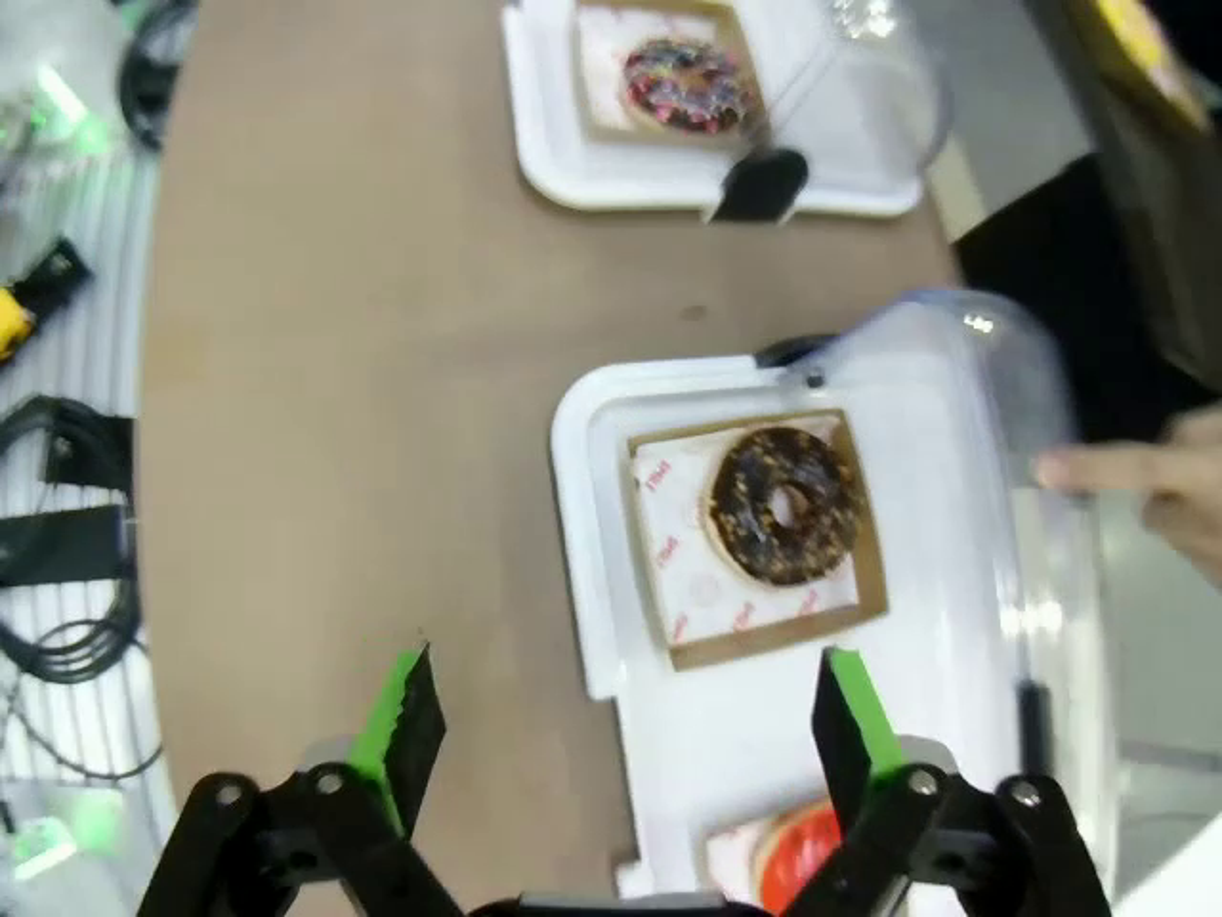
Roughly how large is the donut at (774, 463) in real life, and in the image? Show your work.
Physical span ~ 9.2 cm
Edges: (728, 449), (839, 560)
Span in pixels = sqrt((839 - 728)**2 + (560 - 449)**2) = 157 px
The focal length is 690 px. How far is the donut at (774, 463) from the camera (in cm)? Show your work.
Depth = focal length * physical span / span in pixels = 690 * 9.2 / 157 = 40.4 cm
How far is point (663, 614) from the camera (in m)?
0.382
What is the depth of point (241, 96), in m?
0.392
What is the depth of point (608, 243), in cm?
42.7
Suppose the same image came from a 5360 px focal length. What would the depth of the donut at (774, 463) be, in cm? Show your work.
Depth = focal length * physical span / span in pixels = 5360 * 9.2 / 157 = 314.1 cm
